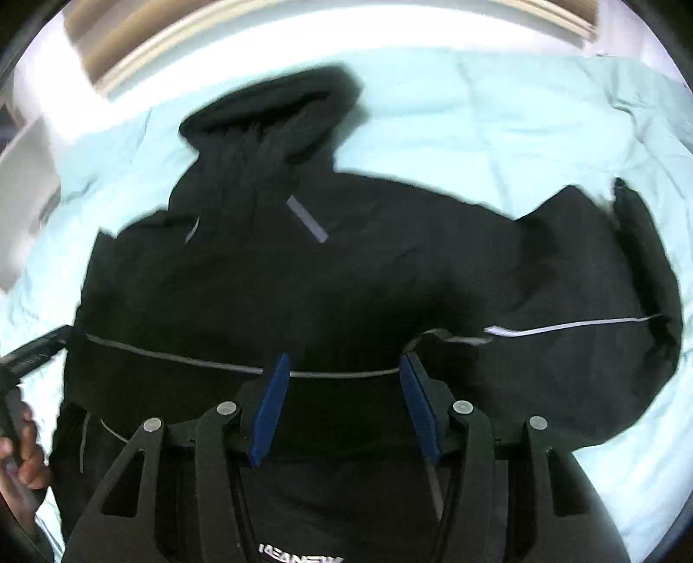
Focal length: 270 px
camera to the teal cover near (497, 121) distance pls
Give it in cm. The camera is 29.3cm from the teal cover near (497, 121).
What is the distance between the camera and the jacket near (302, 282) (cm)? About 23.2cm from the camera.
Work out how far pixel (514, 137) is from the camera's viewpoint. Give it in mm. It's about 280mm away.
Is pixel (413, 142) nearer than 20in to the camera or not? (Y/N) Y
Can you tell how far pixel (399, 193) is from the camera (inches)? Depth: 10.0in.
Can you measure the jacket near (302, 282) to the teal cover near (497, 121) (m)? They're about 0.367m apart.
